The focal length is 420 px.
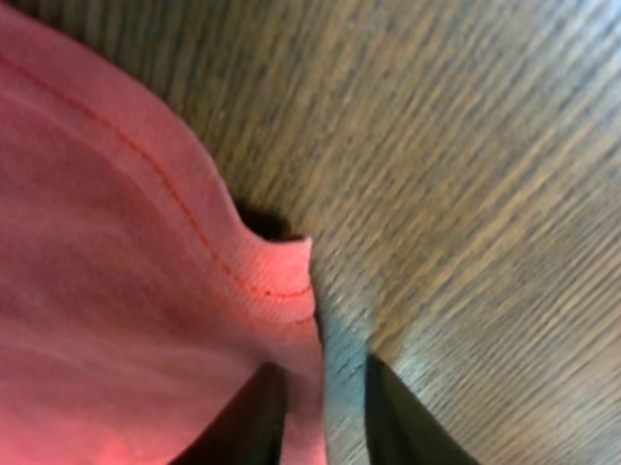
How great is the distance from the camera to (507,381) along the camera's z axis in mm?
90

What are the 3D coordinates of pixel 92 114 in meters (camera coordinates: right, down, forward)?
(-0.034, -0.019, 0.067)

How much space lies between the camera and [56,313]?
9.6cm

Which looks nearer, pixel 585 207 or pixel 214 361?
pixel 585 207

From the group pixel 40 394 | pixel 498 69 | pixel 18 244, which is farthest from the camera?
pixel 40 394

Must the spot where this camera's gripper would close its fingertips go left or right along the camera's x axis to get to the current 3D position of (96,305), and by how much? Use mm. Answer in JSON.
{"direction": "left", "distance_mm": 49}

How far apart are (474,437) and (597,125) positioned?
7.9 centimetres

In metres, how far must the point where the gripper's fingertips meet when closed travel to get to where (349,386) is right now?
0.007

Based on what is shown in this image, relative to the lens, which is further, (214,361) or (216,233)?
(214,361)

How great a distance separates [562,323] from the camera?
0.079 metres

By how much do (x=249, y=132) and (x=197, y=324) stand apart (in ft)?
0.145

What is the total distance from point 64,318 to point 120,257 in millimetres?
27

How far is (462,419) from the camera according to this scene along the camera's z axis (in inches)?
3.89

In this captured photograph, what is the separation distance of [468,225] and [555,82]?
2.5 centimetres

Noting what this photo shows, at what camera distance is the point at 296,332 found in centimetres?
8.6

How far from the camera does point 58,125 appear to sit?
69mm

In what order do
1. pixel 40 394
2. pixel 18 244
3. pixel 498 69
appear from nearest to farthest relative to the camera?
pixel 498 69, pixel 18 244, pixel 40 394

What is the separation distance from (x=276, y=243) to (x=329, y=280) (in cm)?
1.3

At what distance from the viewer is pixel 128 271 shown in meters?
0.085

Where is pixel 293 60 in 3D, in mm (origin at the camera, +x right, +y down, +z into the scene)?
(-2, -25, 60)

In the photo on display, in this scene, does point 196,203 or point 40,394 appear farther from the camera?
point 40,394

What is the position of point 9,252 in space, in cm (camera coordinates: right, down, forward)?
(-6.2, 0.4, 8.7)

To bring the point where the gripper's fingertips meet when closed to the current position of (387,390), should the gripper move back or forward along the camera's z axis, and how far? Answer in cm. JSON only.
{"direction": "back", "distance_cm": 1.8}

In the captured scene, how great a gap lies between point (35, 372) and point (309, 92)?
10.3 cm

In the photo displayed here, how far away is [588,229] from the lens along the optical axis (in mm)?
68

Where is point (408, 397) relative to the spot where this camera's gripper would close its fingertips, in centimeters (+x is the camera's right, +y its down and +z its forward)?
(1.5, -0.5, -2.0)

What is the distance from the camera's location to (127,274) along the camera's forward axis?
3.36 inches
